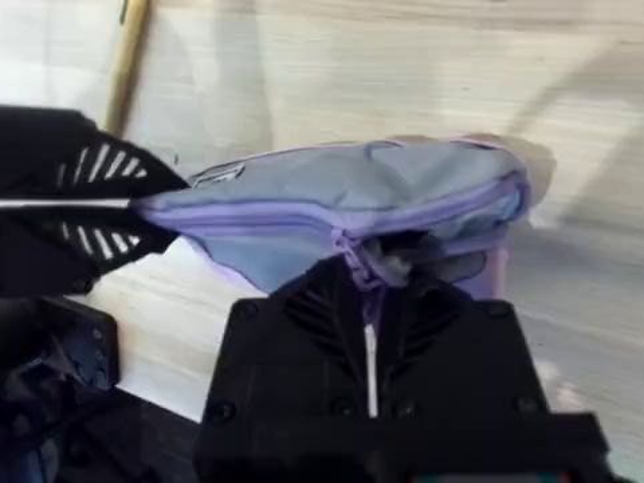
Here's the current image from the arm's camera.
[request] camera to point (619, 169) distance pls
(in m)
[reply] 0.225 meters
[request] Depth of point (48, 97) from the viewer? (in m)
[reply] 0.397 meters
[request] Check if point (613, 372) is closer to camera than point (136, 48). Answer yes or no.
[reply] yes
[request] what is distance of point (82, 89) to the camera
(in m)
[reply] 0.378 meters
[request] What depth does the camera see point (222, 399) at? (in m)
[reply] 0.096 meters
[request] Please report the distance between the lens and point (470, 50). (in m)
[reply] 0.243 meters
